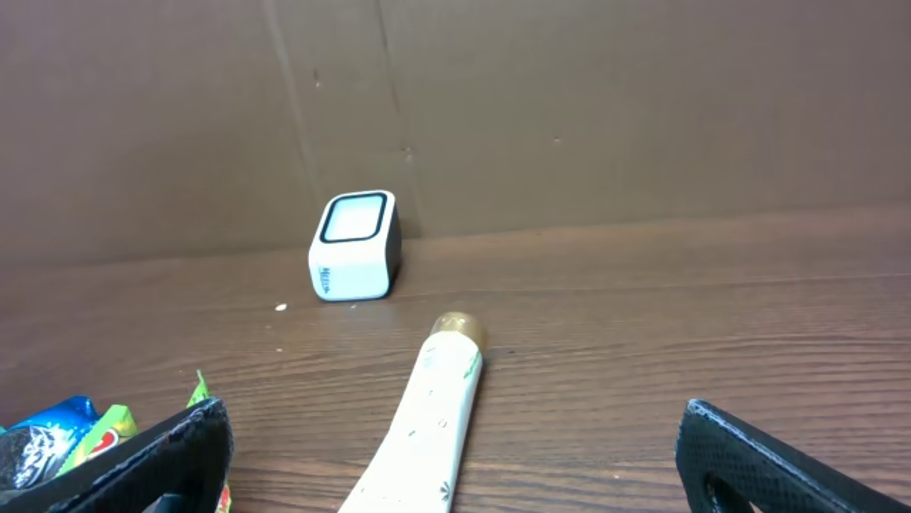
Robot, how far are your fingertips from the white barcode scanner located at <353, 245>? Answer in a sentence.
The distance separating the white barcode scanner located at <353, 245> from the fingertips is 42.6 cm.
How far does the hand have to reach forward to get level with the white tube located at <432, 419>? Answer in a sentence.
Only counting the approach direction, the white tube located at <432, 419> is forward of the fingertip plane by 15.7 cm.
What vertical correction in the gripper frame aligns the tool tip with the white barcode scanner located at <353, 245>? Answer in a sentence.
The TCP, moving up or down in the gripper's own frame to center on the white barcode scanner located at <353, 245>, needs to go 13.0 cm down.
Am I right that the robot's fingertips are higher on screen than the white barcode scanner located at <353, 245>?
No.
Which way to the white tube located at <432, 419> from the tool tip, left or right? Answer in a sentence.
To reach the white tube located at <432, 419>, the hand has to go left.
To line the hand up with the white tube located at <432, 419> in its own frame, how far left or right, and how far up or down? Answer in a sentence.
In the gripper frame, pointing the fingers straight at the white tube located at <432, 419> calls for a shift of 1.4 cm left and 15.1 cm down.
